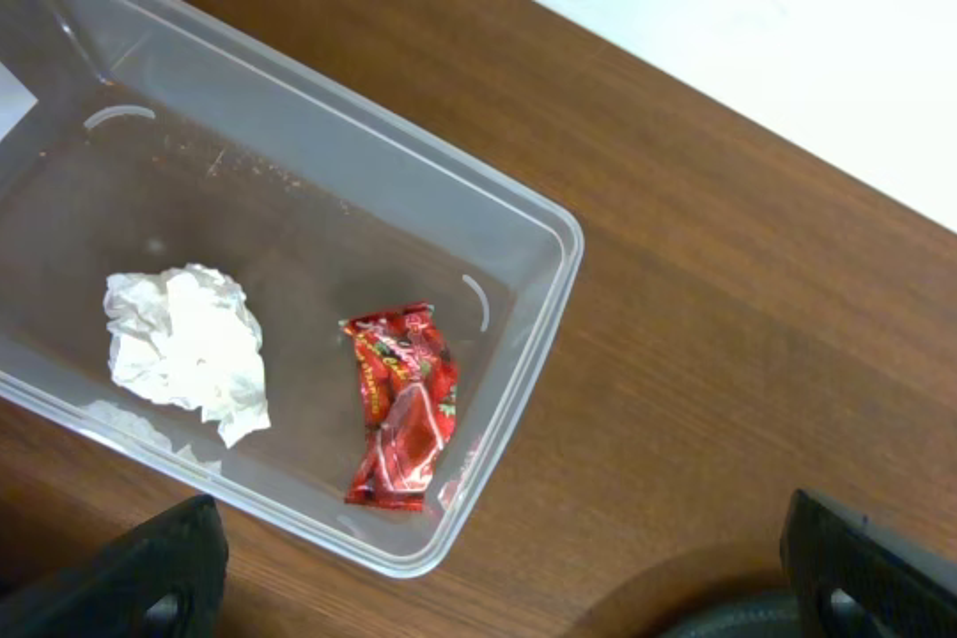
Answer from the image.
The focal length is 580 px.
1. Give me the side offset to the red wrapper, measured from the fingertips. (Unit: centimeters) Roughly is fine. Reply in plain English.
Just about 6 centimeters to the left.
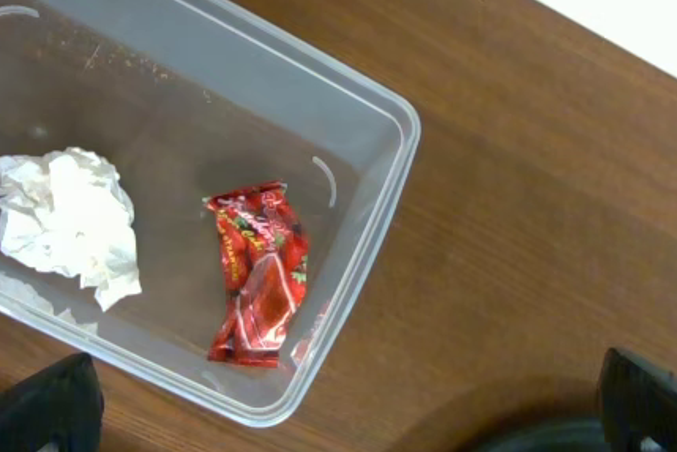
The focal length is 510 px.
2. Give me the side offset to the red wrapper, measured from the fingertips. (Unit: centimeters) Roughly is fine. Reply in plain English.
Just about 6 centimeters to the left.
